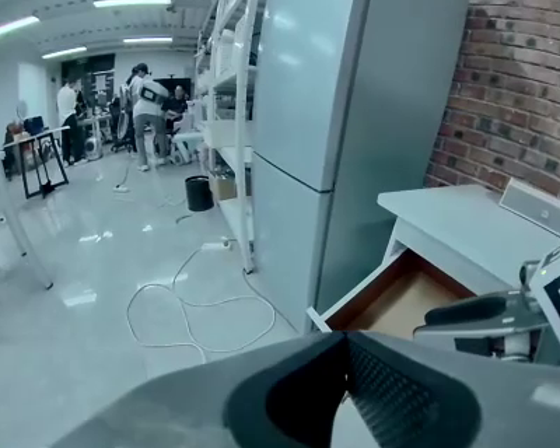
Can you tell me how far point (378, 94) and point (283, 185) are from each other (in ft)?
1.245

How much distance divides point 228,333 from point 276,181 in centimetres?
67.4

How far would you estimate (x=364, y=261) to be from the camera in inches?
30.44

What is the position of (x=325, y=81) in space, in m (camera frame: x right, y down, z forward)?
(0.085, -0.312, 0.402)

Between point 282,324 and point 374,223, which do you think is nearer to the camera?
point 374,223

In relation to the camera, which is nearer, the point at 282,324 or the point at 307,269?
the point at 307,269

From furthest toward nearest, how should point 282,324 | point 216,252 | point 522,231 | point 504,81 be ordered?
point 216,252, point 282,324, point 504,81, point 522,231

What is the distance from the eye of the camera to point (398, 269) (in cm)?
43.9

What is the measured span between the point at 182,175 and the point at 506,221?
2.957m

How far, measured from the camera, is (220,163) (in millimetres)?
1792

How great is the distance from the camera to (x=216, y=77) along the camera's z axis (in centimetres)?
129.0

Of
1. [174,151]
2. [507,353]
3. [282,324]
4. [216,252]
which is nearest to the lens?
[507,353]

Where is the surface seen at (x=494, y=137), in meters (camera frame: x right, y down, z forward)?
(0.722, -0.313, 0.456)

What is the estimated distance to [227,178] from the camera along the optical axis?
5.150ft

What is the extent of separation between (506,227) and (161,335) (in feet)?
4.054

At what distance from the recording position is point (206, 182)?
1.804m

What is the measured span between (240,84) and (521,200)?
1.019 m

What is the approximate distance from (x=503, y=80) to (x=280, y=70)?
2.500 feet

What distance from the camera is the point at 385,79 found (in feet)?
1.354

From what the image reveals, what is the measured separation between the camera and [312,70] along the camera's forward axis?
0.429 metres

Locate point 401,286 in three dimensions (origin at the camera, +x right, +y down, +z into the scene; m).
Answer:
(0.293, 0.160, 0.452)

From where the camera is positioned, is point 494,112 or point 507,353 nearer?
point 507,353

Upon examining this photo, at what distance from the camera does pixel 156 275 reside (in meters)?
1.172
